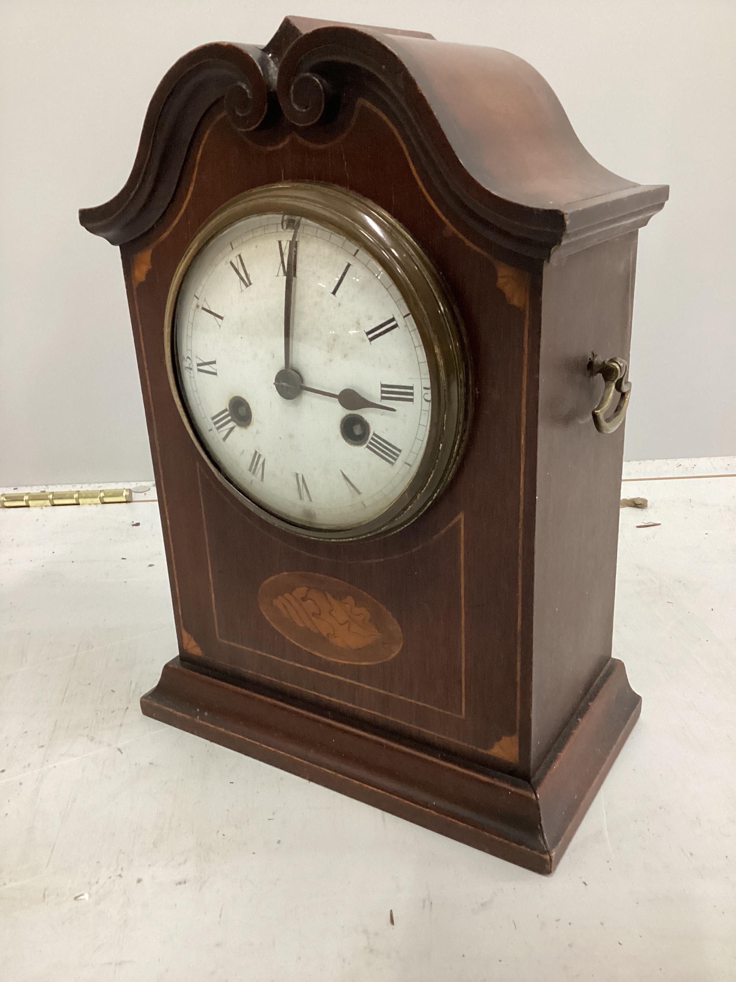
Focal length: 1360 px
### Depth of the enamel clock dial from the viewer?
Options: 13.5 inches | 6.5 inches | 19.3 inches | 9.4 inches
19.3 inches

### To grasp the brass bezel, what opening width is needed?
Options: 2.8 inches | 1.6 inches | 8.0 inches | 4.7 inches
4.7 inches

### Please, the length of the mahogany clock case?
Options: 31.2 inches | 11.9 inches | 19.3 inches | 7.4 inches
11.9 inches

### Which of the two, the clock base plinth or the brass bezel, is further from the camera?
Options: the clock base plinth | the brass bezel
the clock base plinth

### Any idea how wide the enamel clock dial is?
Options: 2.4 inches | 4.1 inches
4.1 inches

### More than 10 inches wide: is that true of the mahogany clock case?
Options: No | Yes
No

